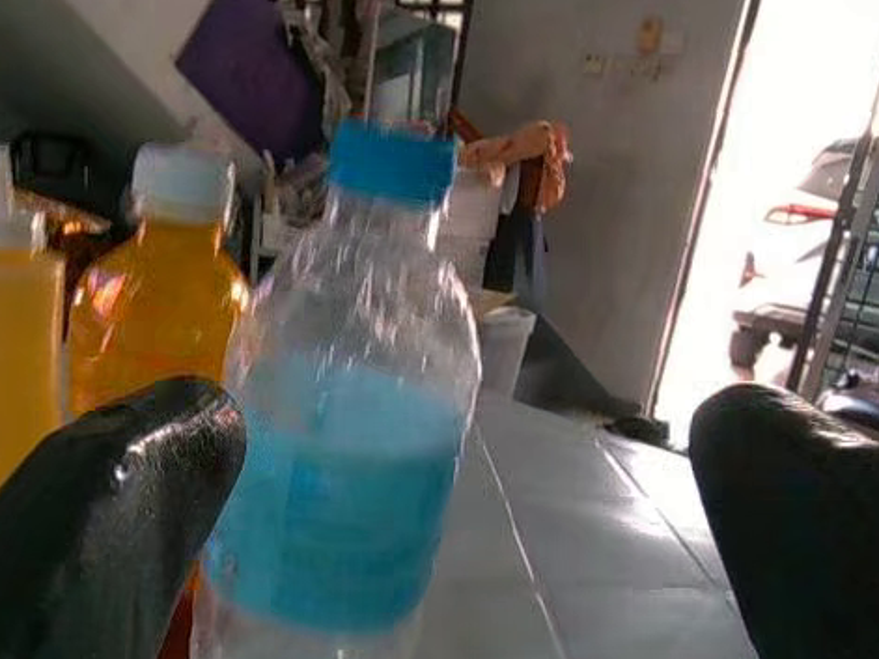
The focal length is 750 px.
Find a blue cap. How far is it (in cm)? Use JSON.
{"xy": [387, 165], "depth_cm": 17.0}
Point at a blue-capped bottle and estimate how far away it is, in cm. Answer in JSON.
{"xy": [353, 361], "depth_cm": 16.7}
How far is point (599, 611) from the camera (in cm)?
38.3
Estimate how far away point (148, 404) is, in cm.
8.4
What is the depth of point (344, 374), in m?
0.167
